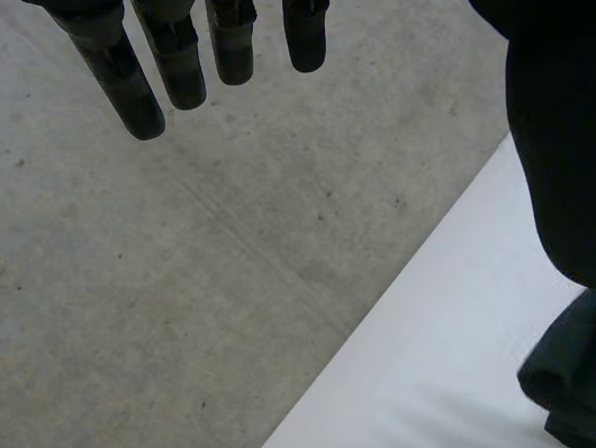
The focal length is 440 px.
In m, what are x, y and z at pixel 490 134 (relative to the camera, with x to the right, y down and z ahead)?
(0.347, -0.161, 0.781)

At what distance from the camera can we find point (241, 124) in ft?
2.184

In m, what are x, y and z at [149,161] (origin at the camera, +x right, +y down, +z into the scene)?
(-0.206, -0.086, 0.624)

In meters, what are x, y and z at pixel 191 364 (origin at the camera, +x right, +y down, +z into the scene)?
(-0.143, 0.190, 0.597)

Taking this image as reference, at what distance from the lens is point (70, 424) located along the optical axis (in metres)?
0.551

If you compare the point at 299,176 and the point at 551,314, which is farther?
the point at 299,176

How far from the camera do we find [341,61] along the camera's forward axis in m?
0.724

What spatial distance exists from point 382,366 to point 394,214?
28.6cm

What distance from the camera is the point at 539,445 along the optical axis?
0.252 metres

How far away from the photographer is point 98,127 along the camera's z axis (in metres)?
0.614

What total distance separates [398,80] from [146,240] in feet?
1.577

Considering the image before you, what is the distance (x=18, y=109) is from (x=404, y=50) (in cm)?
59.1

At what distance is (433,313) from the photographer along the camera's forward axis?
1.602ft

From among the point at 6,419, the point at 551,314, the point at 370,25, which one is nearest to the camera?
the point at 551,314

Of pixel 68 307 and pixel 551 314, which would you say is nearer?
pixel 551 314

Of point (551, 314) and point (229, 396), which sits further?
point (229, 396)

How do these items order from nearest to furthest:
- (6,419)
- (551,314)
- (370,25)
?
(551,314), (6,419), (370,25)

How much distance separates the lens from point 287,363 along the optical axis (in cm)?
62.9

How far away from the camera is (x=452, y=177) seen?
74.6cm

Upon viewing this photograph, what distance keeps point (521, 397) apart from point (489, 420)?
0.090 ft

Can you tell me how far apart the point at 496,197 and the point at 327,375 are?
342 millimetres

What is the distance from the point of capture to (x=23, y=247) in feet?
1.866

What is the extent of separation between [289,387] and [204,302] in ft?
0.566
